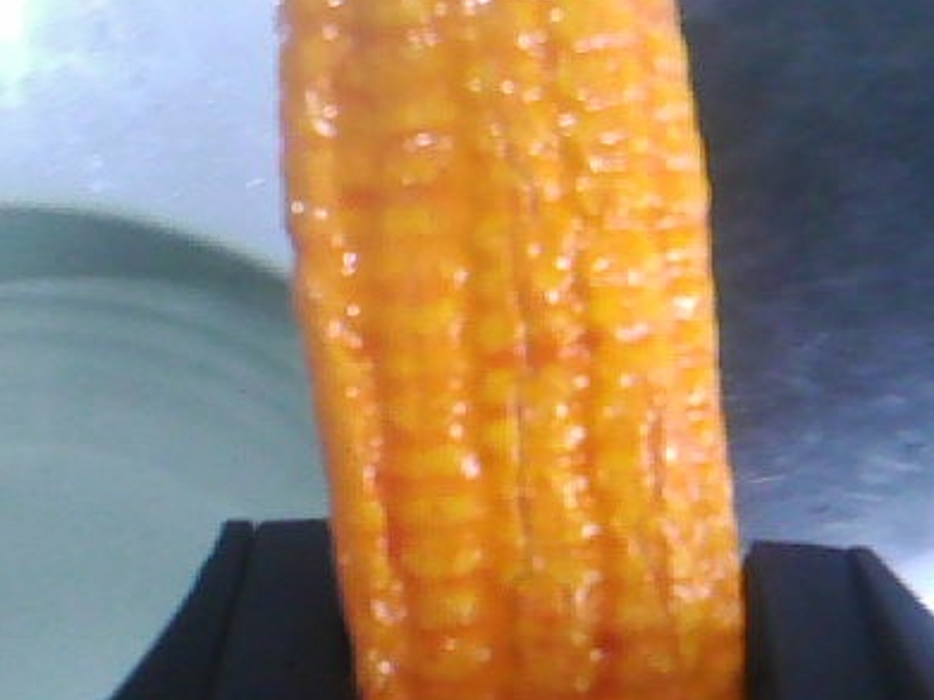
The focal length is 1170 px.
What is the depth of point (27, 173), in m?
0.221
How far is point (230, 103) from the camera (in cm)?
22.9
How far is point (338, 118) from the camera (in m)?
0.094
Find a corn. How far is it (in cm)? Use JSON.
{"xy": [495, 168], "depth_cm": 9.2}
